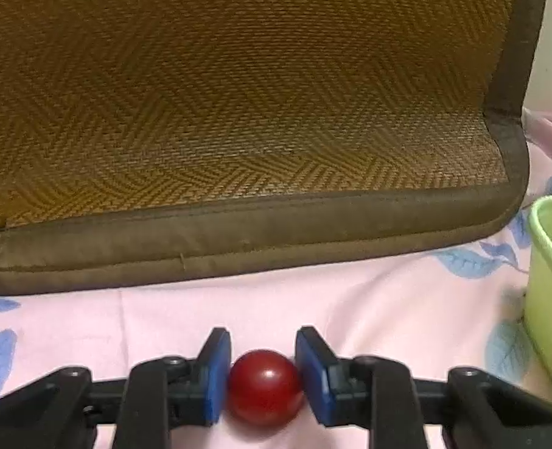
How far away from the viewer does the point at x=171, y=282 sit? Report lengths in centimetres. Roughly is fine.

roughly 19 centimetres

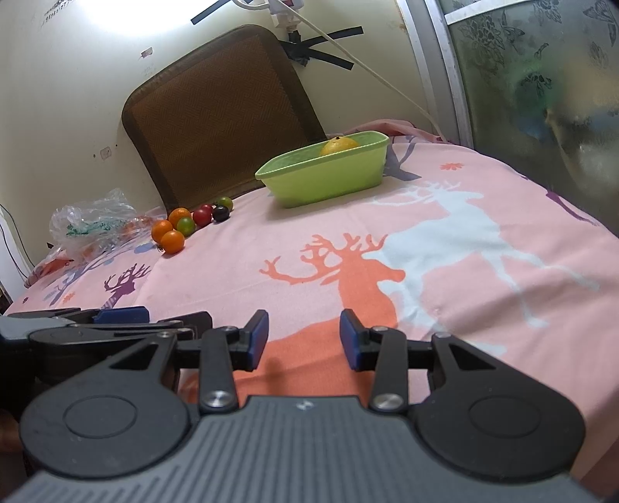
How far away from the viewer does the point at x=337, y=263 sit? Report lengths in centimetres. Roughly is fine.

roughly 22 centimetres

